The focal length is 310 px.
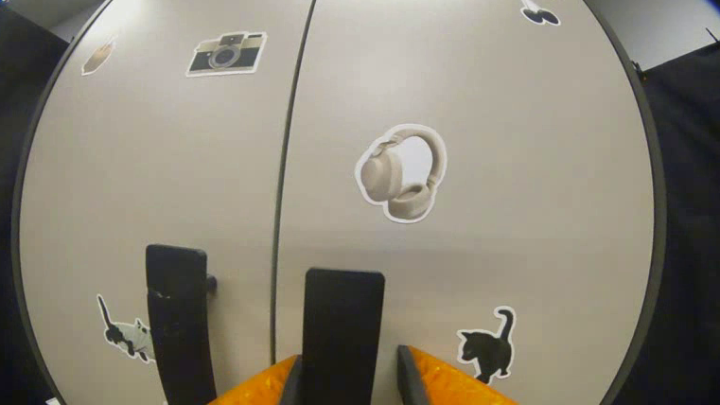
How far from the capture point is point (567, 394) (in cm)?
13.2

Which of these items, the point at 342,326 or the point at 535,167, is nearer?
the point at 342,326

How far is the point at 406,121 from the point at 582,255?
0.136 metres

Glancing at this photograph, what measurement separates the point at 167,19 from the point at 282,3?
102 millimetres

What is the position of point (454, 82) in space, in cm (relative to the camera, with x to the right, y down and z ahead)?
(5.4, -7.8, 15.6)

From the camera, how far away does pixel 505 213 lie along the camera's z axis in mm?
146

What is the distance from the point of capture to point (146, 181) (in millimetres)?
148

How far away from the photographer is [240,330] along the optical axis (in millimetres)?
138

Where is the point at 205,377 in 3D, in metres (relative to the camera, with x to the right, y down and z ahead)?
(-0.069, 0.088, 0.102)

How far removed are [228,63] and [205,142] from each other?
61 mm

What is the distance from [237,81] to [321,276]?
135mm

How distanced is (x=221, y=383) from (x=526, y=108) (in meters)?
0.256

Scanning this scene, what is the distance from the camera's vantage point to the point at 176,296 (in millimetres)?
106

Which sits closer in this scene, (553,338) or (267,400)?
(267,400)

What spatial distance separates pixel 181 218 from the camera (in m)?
0.145

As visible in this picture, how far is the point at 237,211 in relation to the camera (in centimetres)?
14.6

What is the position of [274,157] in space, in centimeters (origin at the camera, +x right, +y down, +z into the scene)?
(-4.3, -2.7, 15.0)

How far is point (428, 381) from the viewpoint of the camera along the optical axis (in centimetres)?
10.1

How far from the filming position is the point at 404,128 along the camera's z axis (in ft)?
0.499

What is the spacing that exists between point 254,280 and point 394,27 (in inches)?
7.37

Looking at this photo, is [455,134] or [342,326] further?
[455,134]
